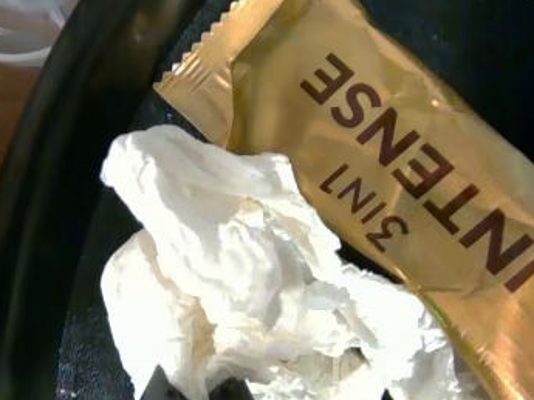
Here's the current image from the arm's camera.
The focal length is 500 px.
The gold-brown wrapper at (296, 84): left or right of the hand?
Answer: right
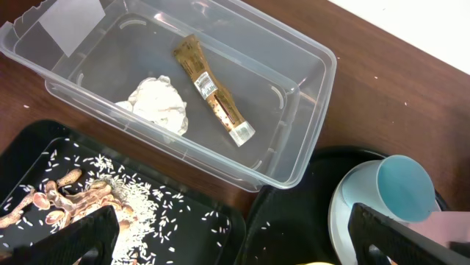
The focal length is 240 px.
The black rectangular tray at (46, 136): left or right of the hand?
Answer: left
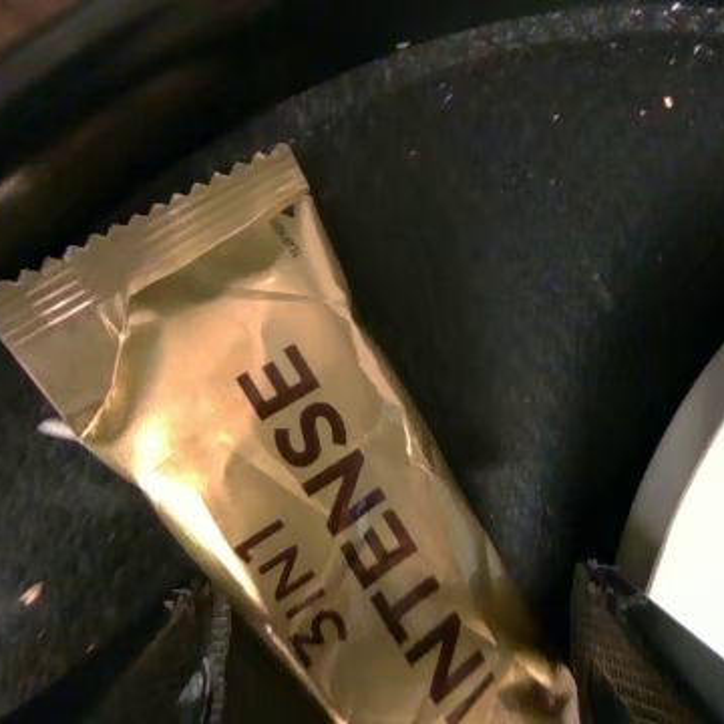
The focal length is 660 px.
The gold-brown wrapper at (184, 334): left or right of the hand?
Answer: left
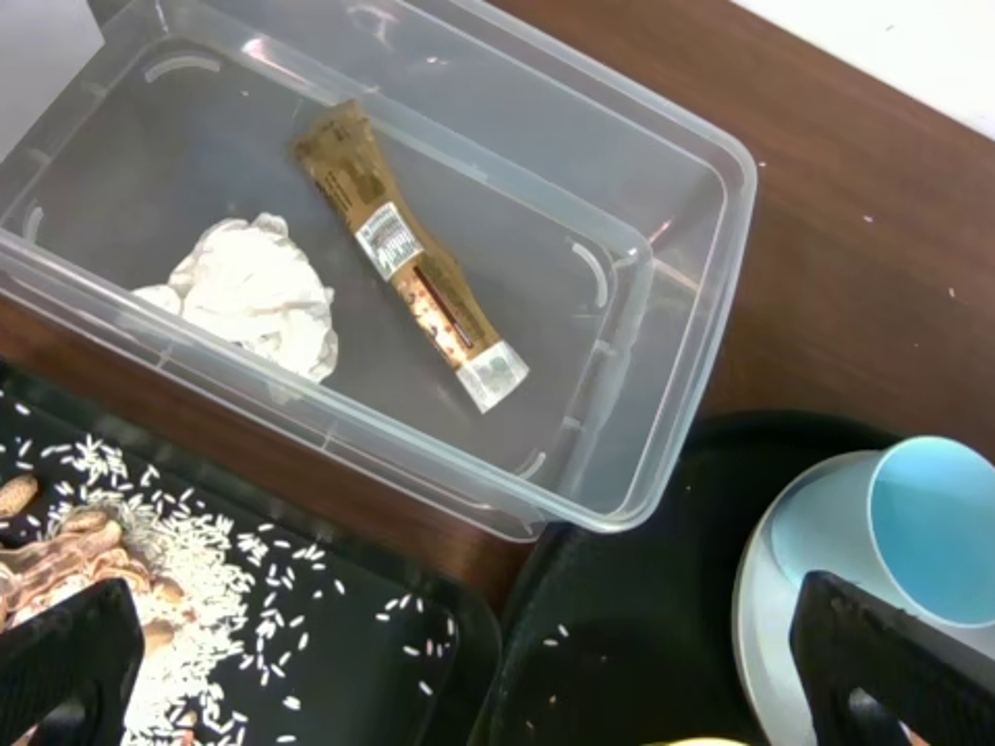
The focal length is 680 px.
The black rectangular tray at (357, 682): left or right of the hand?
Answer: left
